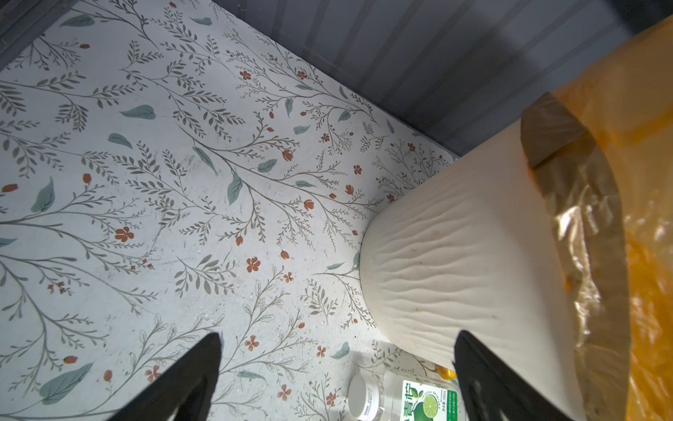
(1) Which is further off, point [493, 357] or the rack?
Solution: not in view
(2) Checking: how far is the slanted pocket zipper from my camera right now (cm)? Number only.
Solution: not visible
(3) From the camera, how far is point [473, 17] (cm)? Number only.
Solution: 32.8
